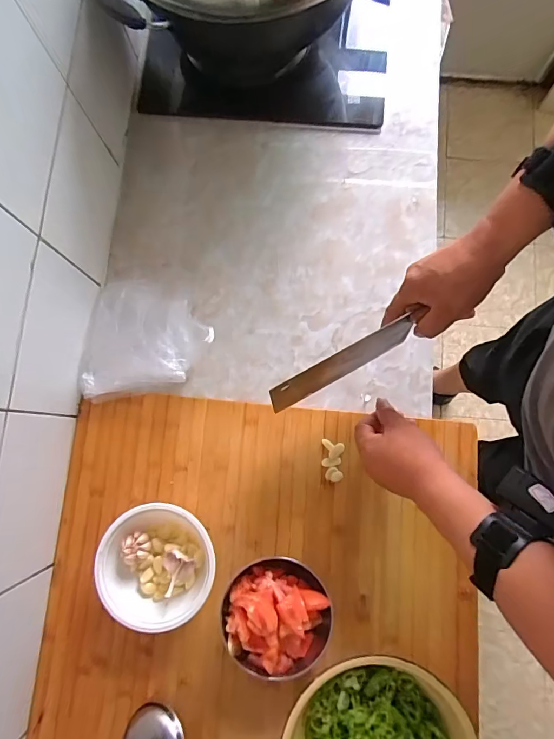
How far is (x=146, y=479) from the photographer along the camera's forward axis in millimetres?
584

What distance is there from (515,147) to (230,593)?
1.79 m

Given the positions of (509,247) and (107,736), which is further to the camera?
(107,736)

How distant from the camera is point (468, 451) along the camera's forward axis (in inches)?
22.43

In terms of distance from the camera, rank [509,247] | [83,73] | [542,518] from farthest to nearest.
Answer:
[83,73]
[509,247]
[542,518]

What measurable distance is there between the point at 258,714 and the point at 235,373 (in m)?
0.45

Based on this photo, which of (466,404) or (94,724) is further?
(466,404)

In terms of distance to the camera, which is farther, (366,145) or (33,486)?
(366,145)

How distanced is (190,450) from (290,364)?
0.19m

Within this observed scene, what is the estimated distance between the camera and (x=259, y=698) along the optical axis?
1.809 ft

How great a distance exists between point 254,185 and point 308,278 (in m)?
0.19

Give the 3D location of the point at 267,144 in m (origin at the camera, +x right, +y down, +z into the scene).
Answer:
(-0.016, -0.378, 0.693)

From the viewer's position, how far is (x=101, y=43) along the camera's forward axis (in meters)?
0.64

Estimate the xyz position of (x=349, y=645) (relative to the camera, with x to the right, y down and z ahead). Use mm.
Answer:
(92, 349, 523)

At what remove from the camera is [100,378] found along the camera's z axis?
1.906 ft

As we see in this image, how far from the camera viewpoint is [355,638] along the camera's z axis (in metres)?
0.53

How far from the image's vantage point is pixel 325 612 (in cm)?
50.6

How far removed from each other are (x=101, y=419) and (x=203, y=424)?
0.15 meters

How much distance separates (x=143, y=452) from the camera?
1.941 ft

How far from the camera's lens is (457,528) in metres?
0.38

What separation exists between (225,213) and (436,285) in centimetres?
38.6

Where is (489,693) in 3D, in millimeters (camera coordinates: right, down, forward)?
(584, 893, 1138)

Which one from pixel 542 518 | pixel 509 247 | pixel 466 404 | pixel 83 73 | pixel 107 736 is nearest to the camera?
pixel 542 518
